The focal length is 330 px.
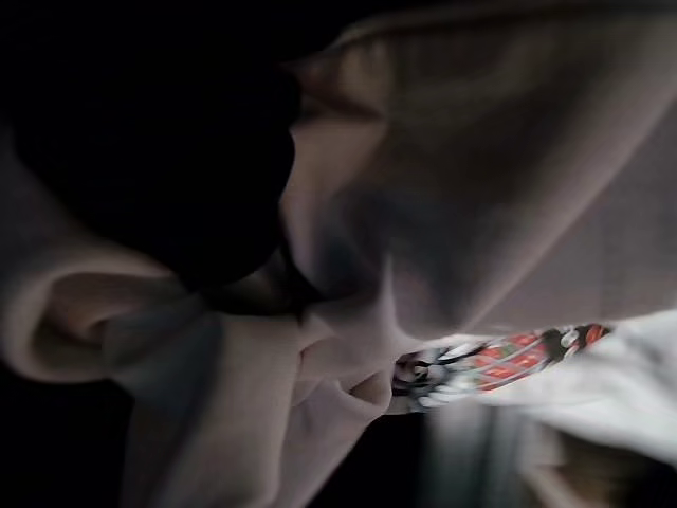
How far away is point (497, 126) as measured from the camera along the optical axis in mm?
74

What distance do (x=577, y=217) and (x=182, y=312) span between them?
0.298 ft

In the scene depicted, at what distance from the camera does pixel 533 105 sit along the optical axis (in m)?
0.073

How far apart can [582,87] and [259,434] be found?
98mm

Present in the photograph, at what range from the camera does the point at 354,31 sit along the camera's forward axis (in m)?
0.071

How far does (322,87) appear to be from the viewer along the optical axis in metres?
0.073

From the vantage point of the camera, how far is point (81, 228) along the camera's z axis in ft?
0.227

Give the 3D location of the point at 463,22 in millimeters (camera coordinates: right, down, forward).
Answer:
(30, -53, 72)

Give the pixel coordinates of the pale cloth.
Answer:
(423, 212)

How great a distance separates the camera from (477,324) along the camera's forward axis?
0.082m

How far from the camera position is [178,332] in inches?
2.85

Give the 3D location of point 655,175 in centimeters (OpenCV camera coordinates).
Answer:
(7.6, -2.2, 7.5)

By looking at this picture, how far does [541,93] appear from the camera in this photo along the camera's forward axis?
7.2 cm

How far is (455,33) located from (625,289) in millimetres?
72

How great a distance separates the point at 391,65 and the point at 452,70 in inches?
0.53
